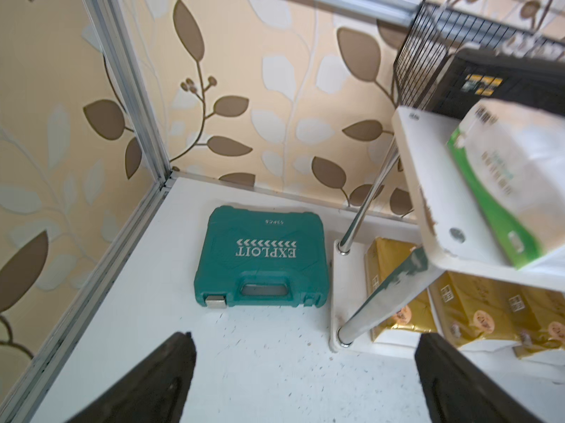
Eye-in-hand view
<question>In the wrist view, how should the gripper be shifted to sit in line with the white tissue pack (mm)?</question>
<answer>About 150 mm to the right and 30 mm up.</answer>
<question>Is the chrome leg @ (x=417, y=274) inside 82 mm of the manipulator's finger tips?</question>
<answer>nope</answer>
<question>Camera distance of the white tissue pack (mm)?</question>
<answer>Maybe 138 mm.</answer>
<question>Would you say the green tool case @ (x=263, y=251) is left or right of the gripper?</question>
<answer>Left for the green tool case.</answer>
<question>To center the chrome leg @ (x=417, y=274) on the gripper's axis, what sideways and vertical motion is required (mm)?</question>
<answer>Aligning the claw with the chrome leg @ (x=417, y=274) in the end effector's frame takes 98 mm to the right and 53 mm down.</answer>
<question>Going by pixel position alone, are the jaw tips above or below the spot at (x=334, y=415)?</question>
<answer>In the photo, the jaw tips are above the spot at (x=334, y=415).</answer>
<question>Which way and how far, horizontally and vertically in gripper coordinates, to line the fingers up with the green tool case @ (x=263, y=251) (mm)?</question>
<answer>To center the green tool case @ (x=263, y=251) on the tool axis, the gripper moves 83 mm to the left and 188 mm down.</answer>
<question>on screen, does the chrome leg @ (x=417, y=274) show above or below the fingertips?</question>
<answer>The chrome leg @ (x=417, y=274) appears above the fingertips in the picture.</answer>
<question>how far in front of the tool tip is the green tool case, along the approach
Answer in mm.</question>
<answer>The green tool case: 317 mm.</answer>
